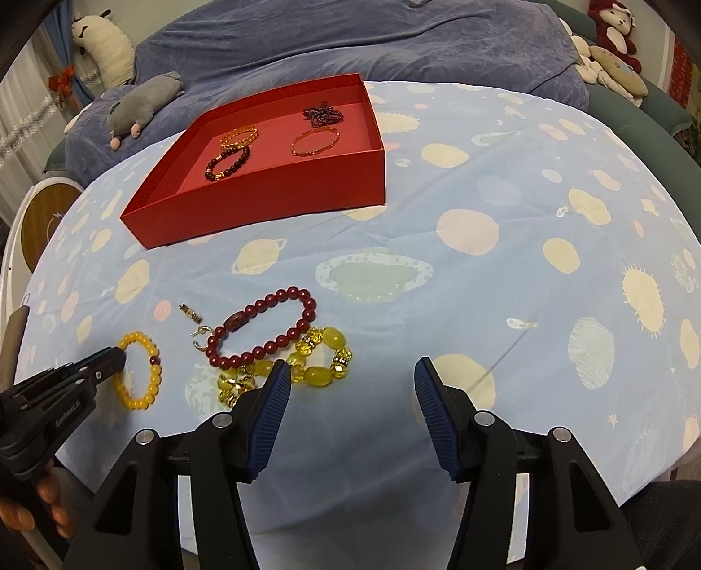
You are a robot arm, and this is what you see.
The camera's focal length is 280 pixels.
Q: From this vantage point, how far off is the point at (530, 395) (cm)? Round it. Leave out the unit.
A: 12
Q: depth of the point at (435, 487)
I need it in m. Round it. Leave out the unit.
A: 0.10
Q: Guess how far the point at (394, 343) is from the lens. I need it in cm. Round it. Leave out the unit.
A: 15
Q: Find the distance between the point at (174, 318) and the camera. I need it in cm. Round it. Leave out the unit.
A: 18
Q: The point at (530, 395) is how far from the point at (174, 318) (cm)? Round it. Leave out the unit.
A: 24
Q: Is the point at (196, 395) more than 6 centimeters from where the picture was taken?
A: yes
